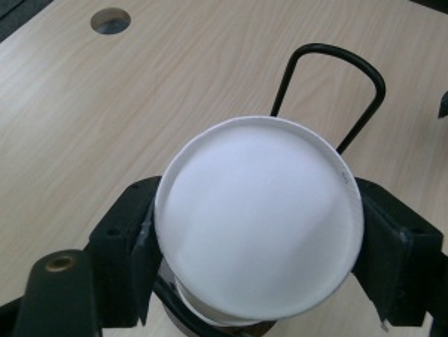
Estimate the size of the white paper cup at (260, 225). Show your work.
Actual span ~ 5.1 cm
Endpoints: (226, 121), (291, 315)
Span in pixels = sqrt((291 - 226)**2 + (315 - 121)**2) = 205 px
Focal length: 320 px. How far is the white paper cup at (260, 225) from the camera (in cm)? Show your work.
Distance from the camera = focal length * actual span / span in pixels = 320 * 5.1 / 205 = 8.0 cm
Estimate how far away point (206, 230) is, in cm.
8.1
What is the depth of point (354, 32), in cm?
40.7
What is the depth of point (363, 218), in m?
0.08
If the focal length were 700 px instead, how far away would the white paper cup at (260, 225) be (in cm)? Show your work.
Distance from the camera = focal length * actual span / span in pixels = 700 * 5.1 / 205 = 17.4 cm
